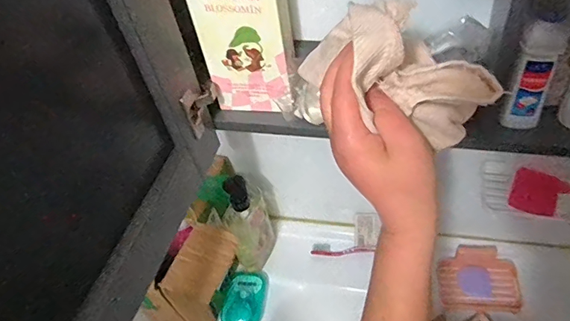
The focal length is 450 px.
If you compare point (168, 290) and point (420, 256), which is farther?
point (168, 290)

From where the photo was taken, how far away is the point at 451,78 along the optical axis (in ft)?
1.120

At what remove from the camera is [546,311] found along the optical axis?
2.167 feet

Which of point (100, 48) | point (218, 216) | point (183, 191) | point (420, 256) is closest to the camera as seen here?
point (420, 256)

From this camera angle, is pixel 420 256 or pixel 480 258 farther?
pixel 480 258

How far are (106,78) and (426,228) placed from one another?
321 millimetres

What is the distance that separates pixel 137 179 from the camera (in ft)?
1.513

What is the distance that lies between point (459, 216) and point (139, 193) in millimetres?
519

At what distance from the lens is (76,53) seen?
42.3 centimetres

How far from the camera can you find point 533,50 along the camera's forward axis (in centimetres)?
40.6

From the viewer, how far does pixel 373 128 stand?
1.090 ft

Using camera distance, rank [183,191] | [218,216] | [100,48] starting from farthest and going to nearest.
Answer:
[218,216] > [183,191] > [100,48]

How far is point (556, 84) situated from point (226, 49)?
35.8 cm

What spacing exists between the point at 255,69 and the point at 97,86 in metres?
0.159

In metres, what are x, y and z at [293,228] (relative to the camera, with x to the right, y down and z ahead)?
(0.016, 0.125, 0.829)

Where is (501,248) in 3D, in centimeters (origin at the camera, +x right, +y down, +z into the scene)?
(35.6, 14.5, 71.4)

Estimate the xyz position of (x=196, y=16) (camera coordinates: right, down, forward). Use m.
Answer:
(-0.090, -0.147, 0.468)

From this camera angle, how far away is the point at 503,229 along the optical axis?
0.718 metres

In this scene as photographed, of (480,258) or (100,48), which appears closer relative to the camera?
(100,48)

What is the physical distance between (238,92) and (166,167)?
0.402ft

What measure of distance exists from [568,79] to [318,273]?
0.485 meters

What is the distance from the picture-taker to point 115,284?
0.419 m

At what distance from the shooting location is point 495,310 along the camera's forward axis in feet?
2.209
